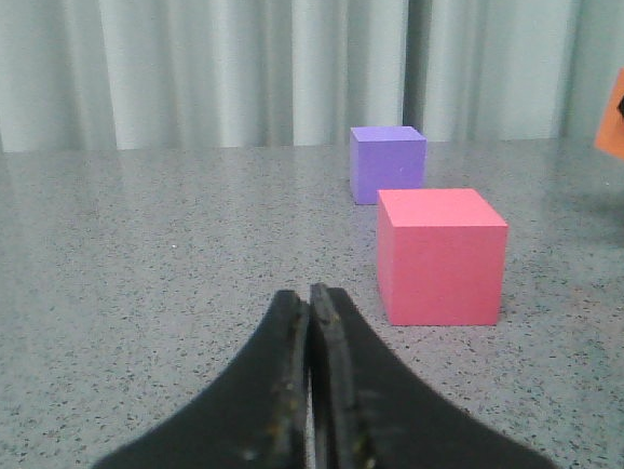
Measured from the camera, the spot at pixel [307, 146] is 690 millimetres away.
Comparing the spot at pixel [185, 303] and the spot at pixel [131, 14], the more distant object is the spot at pixel [131, 14].
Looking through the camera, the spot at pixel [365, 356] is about 89 millimetres away.
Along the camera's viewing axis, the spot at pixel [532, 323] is 302 millimetres out.
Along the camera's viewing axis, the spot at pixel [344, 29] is 650 millimetres out.
